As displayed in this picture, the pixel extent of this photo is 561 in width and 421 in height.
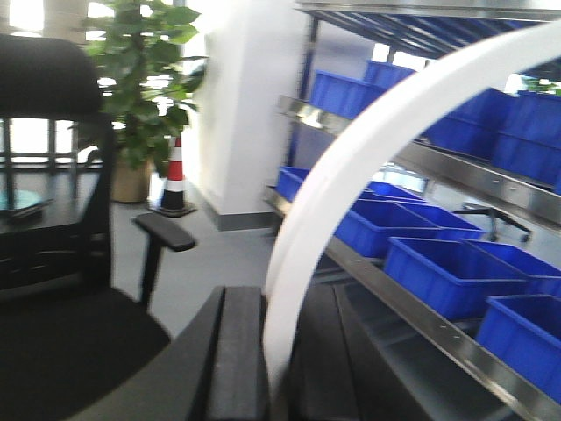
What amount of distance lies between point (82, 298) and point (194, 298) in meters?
0.735

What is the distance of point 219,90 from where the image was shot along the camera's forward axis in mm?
2491

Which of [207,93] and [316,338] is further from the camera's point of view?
[207,93]

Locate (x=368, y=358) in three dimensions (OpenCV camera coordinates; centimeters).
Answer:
(1.8, 3.1, 8.2)

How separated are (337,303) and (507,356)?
46.61 inches

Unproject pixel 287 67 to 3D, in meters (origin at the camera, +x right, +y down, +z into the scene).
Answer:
(0.092, -0.658, 2.295)

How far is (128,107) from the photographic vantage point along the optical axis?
2.322m

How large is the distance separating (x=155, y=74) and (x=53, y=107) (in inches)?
55.83

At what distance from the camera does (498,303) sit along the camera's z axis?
1.075 meters

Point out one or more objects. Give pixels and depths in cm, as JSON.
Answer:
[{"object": "white strip", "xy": [342, 167], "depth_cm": 8.6}]

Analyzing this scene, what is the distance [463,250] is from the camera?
59.36 inches

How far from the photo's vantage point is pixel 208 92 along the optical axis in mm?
2641

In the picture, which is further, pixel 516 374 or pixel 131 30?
pixel 131 30

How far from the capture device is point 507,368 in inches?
41.62

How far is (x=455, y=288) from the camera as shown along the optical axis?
119.2cm

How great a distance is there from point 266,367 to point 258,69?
2.263 metres

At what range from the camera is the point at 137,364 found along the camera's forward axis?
1009 mm

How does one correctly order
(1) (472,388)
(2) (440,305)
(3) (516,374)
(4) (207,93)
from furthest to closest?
(4) (207,93) > (1) (472,388) > (2) (440,305) > (3) (516,374)
